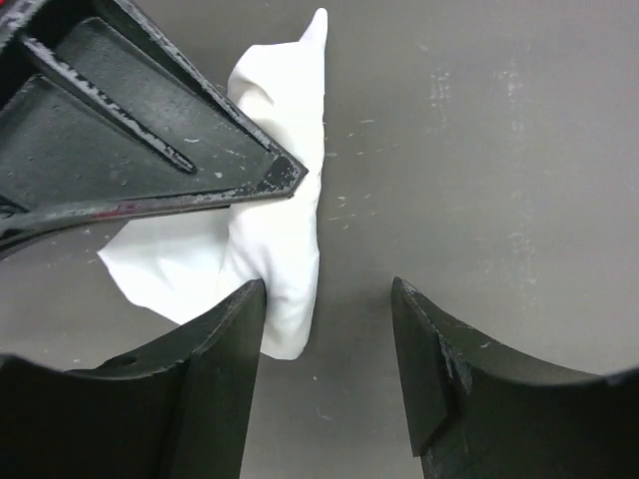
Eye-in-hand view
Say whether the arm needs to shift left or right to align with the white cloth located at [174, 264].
The white cloth located at [174, 264] lies to the gripper's left.
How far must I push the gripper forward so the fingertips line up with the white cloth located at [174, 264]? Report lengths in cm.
The white cloth located at [174, 264] lies ahead of the gripper tips, along the gripper axis, by 1.7cm.
